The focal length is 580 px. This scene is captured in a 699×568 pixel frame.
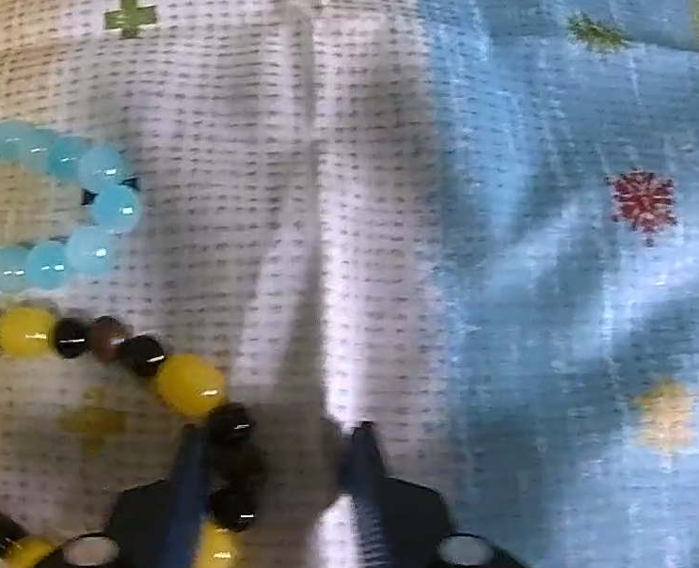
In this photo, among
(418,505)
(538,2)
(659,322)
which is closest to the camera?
(418,505)

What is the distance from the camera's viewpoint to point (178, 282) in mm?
129

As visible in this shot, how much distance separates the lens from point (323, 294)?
12.9cm

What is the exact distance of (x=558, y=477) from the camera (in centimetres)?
12.0

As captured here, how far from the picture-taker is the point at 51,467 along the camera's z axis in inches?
4.45

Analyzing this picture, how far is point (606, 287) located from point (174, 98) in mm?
122

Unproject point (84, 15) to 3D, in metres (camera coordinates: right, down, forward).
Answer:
(-0.080, -0.084, 0.152)

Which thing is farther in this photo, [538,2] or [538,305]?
[538,2]

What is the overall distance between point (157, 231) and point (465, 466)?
8.9cm

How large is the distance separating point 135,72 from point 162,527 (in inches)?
4.74

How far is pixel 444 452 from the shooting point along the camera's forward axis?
4.77 inches

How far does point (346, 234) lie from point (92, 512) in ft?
0.282

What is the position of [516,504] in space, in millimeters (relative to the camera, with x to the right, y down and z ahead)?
(38, 48, 118)

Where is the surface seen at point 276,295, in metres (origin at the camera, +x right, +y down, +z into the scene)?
(-0.016, 0.003, 0.129)

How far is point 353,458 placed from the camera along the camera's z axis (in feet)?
0.358

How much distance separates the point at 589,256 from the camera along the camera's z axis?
0.455ft

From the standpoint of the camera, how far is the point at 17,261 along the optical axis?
0.413 feet

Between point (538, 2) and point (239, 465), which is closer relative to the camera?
point (239, 465)

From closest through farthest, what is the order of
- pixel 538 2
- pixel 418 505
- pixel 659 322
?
pixel 418 505
pixel 659 322
pixel 538 2

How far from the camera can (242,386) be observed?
122mm

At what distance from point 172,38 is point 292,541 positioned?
13.5 cm

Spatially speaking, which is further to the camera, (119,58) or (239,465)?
(119,58)

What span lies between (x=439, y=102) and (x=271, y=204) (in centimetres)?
5.3
